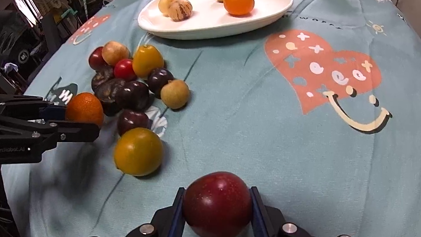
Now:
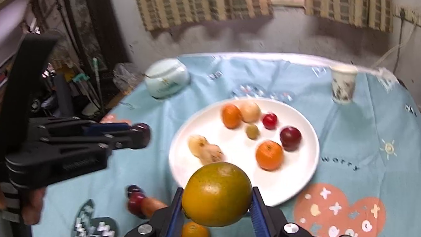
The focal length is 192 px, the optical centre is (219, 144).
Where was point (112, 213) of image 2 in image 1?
[76, 78]
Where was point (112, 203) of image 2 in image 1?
[77, 71]
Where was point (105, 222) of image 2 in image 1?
[67, 89]
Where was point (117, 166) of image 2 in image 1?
[90, 43]
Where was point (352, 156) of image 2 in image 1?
[334, 20]
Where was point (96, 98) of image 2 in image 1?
hidden
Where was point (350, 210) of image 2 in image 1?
[335, 55]
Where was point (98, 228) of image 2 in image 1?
[59, 95]
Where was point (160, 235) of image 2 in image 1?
on the gripper
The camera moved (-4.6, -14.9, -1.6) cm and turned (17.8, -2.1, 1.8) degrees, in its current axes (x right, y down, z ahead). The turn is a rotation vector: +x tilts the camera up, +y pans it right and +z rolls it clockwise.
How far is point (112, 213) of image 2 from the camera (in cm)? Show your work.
In image 1: (76, 78)
Lens distortion: too large to triangulate
Depth by eye ~ 29.7 cm
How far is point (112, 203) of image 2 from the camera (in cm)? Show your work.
In image 1: (77, 71)
Lens distortion: too large to triangulate
Depth by eye ~ 31.2 cm
